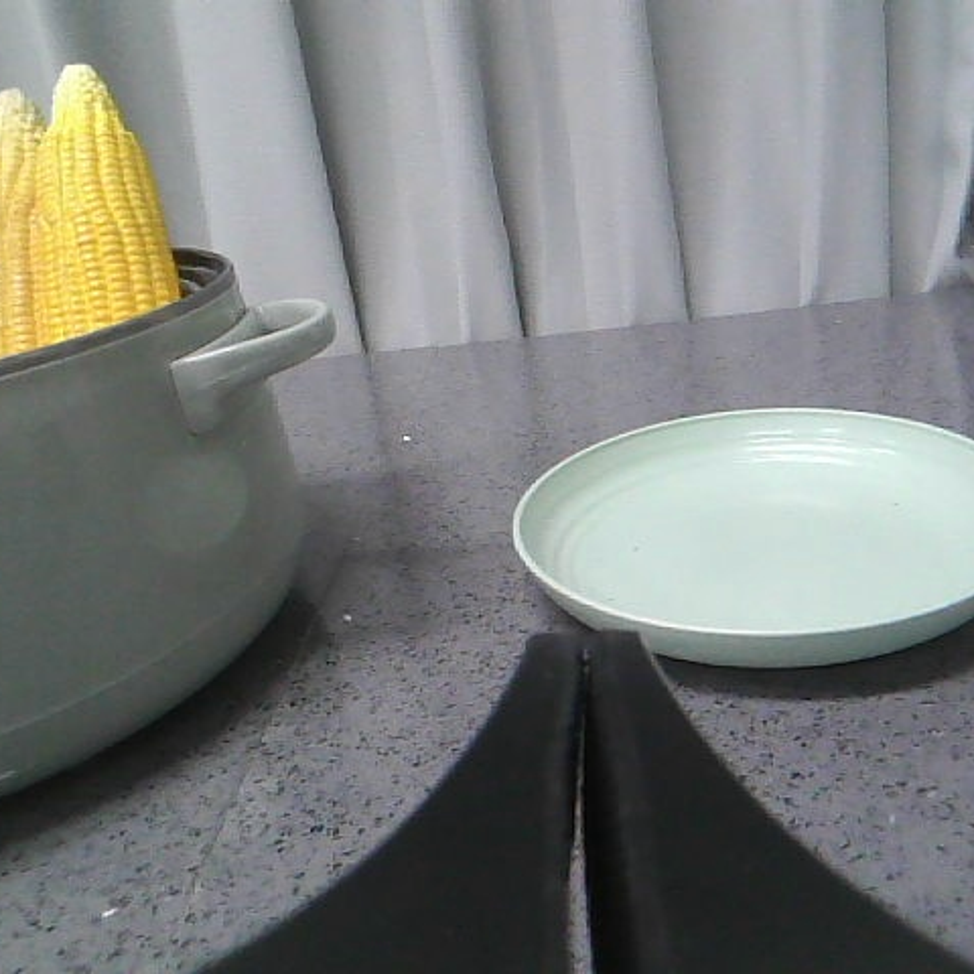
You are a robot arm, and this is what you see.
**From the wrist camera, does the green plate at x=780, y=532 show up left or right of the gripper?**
right

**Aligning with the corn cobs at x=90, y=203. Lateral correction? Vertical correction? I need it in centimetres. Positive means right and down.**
(-17.9, -2.4)

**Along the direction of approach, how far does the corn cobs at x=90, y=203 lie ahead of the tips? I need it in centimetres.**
28.4

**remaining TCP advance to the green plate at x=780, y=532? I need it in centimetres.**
27.4

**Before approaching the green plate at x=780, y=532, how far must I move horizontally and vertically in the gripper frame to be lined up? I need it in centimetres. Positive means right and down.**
(8.4, 10.7)

